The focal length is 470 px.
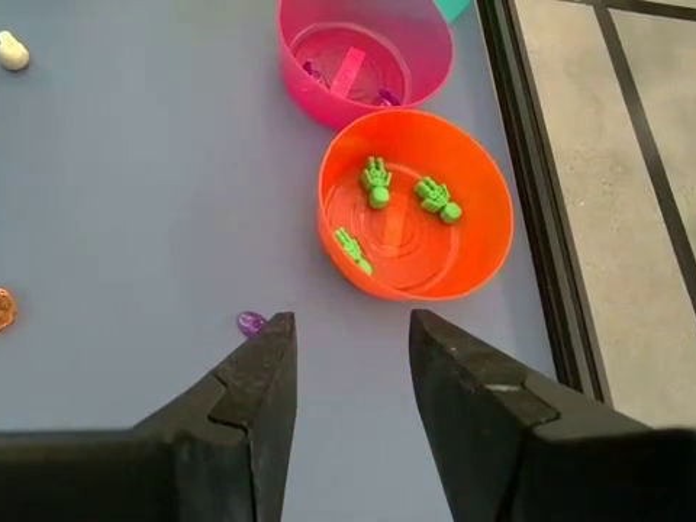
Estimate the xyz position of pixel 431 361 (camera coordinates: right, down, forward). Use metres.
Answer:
(0.015, 0.019, 0.090)

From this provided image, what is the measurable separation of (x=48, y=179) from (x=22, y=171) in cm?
1.5

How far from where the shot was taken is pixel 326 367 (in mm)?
270

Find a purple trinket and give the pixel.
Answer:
[253, 322]

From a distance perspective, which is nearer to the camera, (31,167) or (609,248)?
(31,167)

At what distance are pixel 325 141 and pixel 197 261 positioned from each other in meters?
0.119

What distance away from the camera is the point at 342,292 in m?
0.287

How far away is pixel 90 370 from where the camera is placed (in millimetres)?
231

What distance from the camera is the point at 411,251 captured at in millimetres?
307

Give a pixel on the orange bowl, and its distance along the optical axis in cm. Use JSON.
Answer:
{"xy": [415, 210], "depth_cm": 31.7}

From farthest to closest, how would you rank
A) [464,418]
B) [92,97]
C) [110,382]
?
[92,97]
[110,382]
[464,418]

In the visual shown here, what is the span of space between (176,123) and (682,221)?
171.0cm

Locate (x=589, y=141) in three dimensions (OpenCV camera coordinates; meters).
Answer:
(0.759, -0.379, 1.556)

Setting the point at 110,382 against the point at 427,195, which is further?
the point at 427,195

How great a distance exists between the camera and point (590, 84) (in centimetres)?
164.9

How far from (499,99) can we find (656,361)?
50.34 inches

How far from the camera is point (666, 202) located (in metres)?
1.567

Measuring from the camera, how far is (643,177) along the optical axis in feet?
5.158

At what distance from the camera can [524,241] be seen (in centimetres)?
34.1
